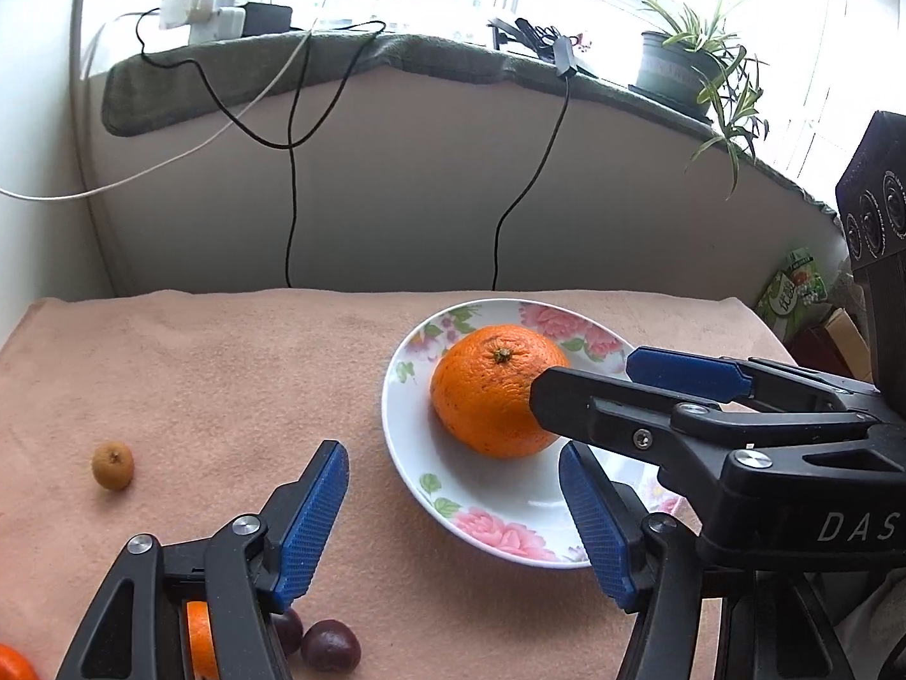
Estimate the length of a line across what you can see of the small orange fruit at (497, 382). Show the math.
Actual size ≈ 6.5 cm
Endpoints: (485, 454), (508, 324)
Apparent size = √((508 - 485)² + (454 - 324)²) = 132 px
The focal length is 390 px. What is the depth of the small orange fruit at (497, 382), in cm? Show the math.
Distance from the camera = focal length × actual size / apparent size = 390 × 6.5 / 132 = 19.2 cm
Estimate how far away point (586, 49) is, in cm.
86.5
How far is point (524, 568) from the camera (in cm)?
16.5
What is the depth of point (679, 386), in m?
0.151
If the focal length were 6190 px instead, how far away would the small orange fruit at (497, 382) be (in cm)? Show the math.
Distance from the camera = focal length × actual size / apparent size = 6190 × 6.5 / 132 = 304.8 cm
